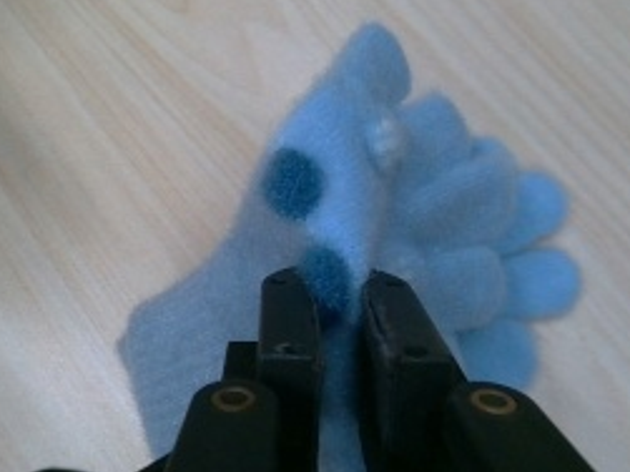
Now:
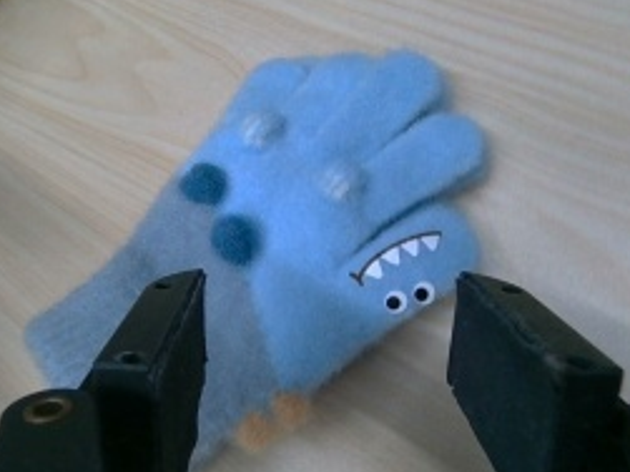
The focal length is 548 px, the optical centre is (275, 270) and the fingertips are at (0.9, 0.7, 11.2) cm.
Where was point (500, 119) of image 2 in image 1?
[593, 256]
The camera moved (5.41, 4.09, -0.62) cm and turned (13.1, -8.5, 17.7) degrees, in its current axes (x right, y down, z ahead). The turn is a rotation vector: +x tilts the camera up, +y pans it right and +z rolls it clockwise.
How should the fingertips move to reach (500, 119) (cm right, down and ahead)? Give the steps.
Match in image 1: (593, 256)
Lens distortion: small
With the camera's turn undone = (593, 256) rotated by (-13.1, 8.5, -17.7) degrees = (709, 265)
Shift in x = 709 - 500 = 209 px
Pixels from centre = 709 - 275 = 434 px
Depth = (focal length · move right - pixels from centre · move ahead) / shift = (548 · 5.41 - 434 · (-0.62)) / 209 = (2964.68 - (-269.08)) / 209 = 3233.76 / 209 = 15.5 cm
Right of the camera = (x - centre x) · depth / focal length = (500 - 275) · 15.5 / 548 = 6.4 cm
Down from the camera = (y - centre y) · depth / focal length = (119 - 270) · 15.5 / 548 = -4.3 cm
Offset = (right, down, depth) - fingertips = (6.4, -4.3, 15.5) - (0.9, 0.7, 11.2) = (5.5, -5.0, 4.3) cm
Between the fingers? no
